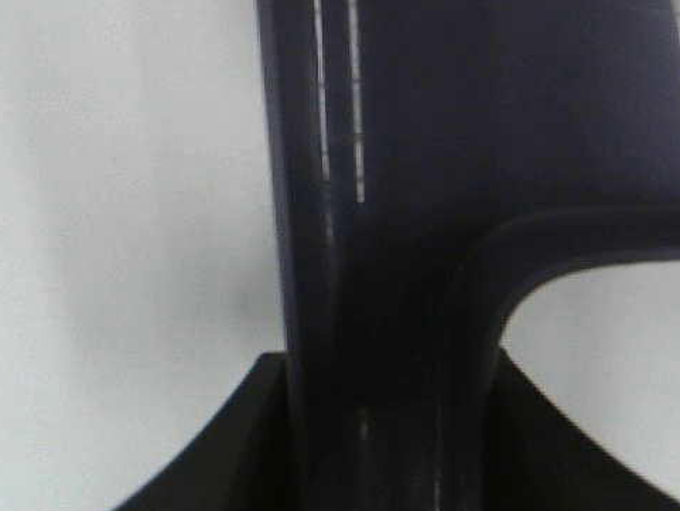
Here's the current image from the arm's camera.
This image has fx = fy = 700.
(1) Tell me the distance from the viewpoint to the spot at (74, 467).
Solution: 7.3 inches
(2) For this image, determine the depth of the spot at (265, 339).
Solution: 6.8 inches
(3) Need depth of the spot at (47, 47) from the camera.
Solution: 6.1 inches
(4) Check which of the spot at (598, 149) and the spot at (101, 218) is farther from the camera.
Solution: the spot at (101, 218)
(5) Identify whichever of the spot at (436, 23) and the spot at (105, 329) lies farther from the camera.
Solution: the spot at (105, 329)
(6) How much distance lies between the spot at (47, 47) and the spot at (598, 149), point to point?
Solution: 4.7 inches
